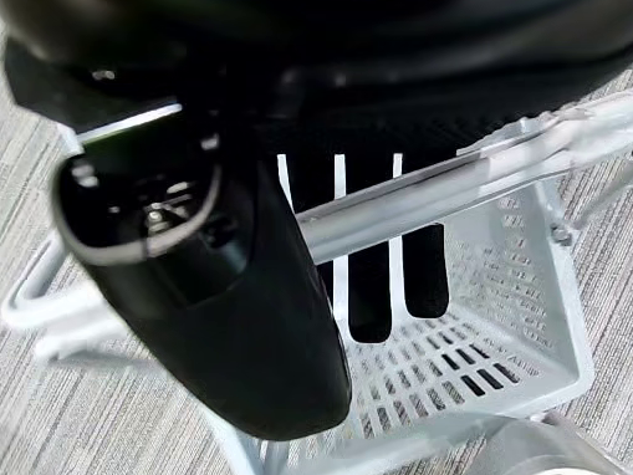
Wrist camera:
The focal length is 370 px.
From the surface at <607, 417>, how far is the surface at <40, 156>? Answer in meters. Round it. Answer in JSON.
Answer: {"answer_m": 1.23}
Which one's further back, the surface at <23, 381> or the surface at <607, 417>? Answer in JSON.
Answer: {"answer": "surface at <23, 381>"}
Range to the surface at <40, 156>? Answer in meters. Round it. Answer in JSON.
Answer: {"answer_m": 0.93}
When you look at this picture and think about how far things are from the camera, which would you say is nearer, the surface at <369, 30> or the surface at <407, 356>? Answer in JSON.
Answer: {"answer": "surface at <369, 30>"}
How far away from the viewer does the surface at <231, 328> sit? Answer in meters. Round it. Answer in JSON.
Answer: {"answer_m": 0.06}
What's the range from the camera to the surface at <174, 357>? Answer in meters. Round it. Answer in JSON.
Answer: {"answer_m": 0.07}
